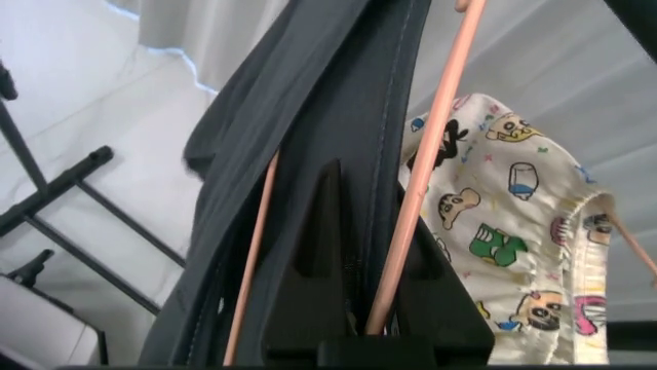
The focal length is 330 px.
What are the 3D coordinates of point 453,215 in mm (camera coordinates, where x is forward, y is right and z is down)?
(334, 129, 30)

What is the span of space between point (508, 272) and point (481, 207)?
61 mm

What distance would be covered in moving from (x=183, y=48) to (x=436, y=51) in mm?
977

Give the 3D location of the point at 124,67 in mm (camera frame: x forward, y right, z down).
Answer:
(1171, -714, -422)

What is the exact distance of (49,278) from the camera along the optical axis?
0.859 meters

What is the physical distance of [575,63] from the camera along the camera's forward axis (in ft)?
2.156

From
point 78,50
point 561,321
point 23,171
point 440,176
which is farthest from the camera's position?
point 78,50

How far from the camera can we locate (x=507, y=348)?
269 mm

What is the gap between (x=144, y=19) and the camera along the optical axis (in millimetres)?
1156

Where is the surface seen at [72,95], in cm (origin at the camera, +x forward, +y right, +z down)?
(105.4, -81.3, -29.2)

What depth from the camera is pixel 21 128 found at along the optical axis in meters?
0.954

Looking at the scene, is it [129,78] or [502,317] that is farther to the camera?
[129,78]

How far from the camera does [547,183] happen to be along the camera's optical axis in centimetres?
26.3

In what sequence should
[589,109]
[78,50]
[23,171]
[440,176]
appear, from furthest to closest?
[78,50], [23,171], [589,109], [440,176]

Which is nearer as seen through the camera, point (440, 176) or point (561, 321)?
point (561, 321)

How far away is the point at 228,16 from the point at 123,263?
804 millimetres

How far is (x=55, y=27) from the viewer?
1.104 meters

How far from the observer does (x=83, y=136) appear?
102.7 cm

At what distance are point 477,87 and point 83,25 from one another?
1311 millimetres

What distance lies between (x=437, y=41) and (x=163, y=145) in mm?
920

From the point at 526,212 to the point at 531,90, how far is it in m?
0.589

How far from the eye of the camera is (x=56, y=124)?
3.291 ft

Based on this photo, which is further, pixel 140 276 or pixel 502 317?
pixel 140 276
